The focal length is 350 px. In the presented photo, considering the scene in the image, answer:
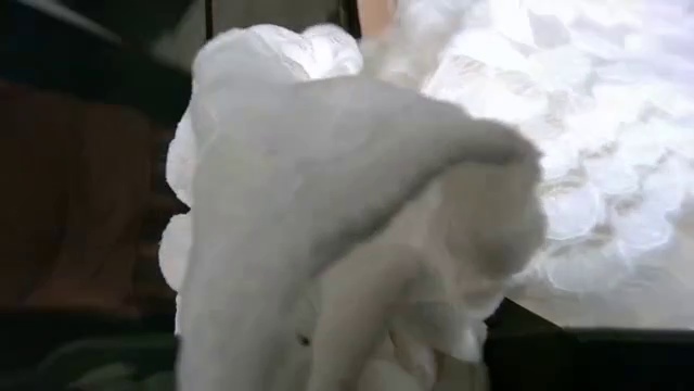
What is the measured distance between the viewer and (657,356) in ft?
0.12

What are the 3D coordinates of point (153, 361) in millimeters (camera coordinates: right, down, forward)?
(-20, 17, 35)

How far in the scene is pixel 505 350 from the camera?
0.05 metres

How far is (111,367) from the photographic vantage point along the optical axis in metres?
0.04

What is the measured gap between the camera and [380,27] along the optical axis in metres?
0.41

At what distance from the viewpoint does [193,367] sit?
1.42 inches

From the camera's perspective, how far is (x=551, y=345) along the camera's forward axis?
0.04m

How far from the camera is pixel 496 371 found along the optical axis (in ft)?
0.18

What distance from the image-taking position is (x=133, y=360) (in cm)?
3.5

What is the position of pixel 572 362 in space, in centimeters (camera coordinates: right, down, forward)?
(2.3, 1.8, 3.7)

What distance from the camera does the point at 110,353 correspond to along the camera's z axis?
3.6cm
